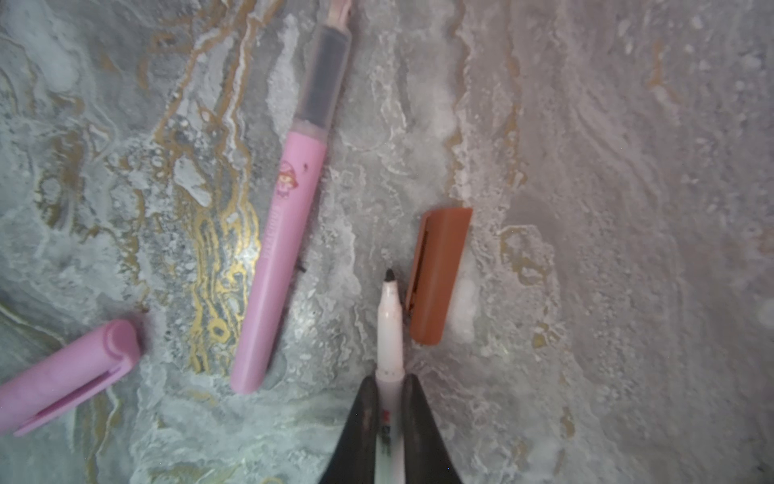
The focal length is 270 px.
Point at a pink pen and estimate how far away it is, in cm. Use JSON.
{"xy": [284, 251], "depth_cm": 8.4}
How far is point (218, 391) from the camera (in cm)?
9.8
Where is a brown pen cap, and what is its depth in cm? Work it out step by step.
Pixel: (440, 276)
Edges: (412, 268), (456, 278)
Size in the image = sqrt((456 - 412)**2 + (278 - 268)**2) = 45 px
Actual size ~ 1.4 cm
Depth = focal length * actual size / size in the image = 270 * 1.4 / 45 = 8.4 cm
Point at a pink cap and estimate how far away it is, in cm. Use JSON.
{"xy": [67, 377], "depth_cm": 8.5}
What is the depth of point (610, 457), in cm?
10.3
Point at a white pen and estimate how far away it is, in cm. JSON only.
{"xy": [389, 319], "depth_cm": 8.8}
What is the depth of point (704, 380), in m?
0.100
